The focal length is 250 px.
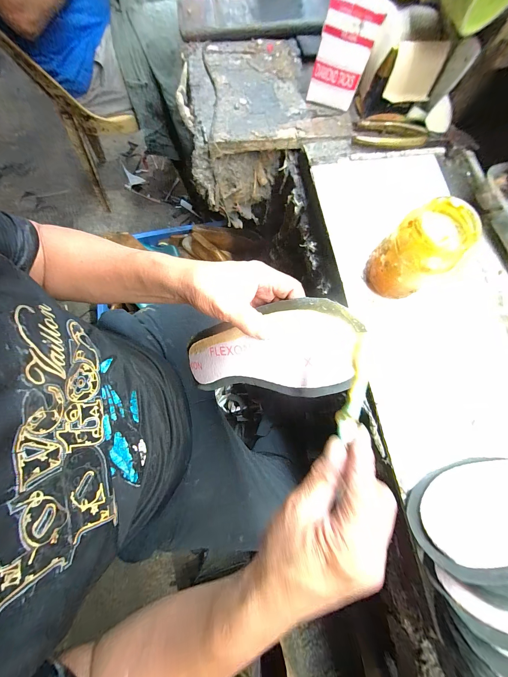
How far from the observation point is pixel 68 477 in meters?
0.218

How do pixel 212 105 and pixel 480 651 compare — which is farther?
pixel 212 105

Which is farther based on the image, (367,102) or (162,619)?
(367,102)

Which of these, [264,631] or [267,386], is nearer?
[264,631]

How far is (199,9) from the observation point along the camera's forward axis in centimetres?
44.7

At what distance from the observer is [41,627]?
171 mm

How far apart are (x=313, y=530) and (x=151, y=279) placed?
27.4 centimetres

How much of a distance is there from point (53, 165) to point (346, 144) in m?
1.477

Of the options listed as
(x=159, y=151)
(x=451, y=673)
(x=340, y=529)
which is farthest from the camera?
(x=159, y=151)

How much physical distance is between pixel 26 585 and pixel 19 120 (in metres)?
1.921

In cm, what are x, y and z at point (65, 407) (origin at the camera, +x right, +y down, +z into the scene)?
(-17.2, 6.3, 22.9)

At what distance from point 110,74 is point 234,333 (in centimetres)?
88.0

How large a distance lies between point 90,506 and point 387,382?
1.147 feet

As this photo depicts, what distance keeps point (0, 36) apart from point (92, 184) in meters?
0.486

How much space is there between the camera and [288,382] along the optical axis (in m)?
0.279

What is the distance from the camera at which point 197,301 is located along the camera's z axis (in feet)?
0.840

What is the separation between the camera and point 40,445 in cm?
20.3

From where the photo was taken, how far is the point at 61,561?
192 millimetres

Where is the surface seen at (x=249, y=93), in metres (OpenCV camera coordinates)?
(-0.007, -0.417, 0.427)

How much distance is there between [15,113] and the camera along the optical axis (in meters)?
1.234

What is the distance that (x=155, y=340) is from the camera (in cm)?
47.8

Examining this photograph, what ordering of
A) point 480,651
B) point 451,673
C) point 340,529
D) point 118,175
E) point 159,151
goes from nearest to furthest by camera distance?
point 340,529 → point 480,651 → point 451,673 → point 159,151 → point 118,175

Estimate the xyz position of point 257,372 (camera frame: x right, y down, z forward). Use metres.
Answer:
(0.004, 0.040, 0.296)
